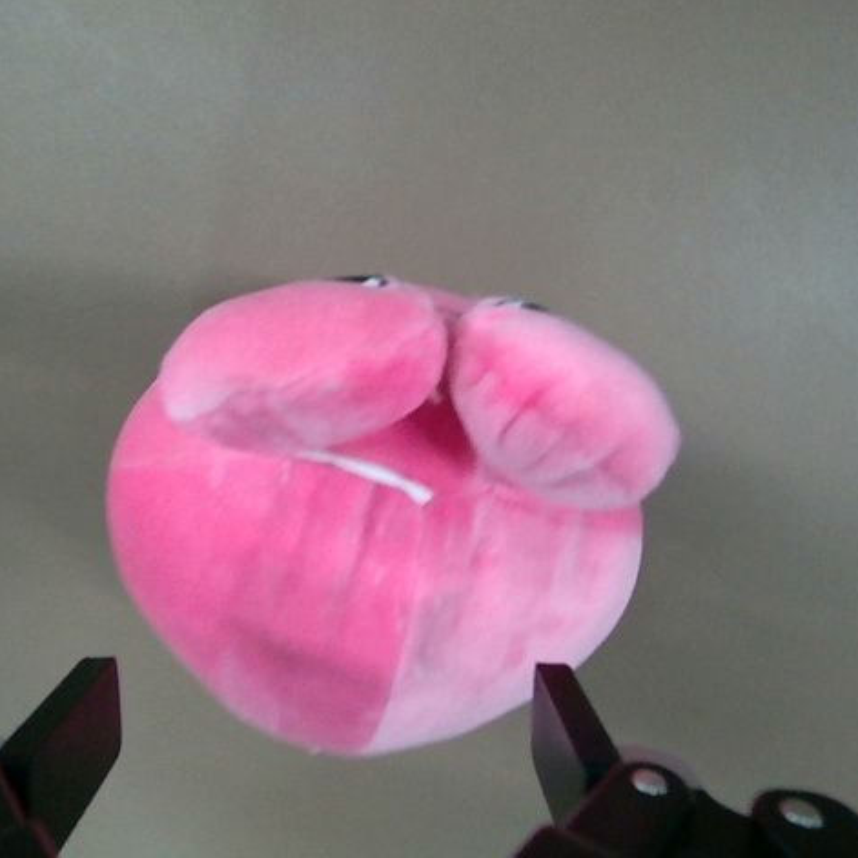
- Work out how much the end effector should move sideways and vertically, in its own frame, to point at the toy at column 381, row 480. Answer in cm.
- 1.1 centimeters right and 4.5 centimeters up
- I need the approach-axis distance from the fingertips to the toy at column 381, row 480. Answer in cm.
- Approximately 1.4 centimeters
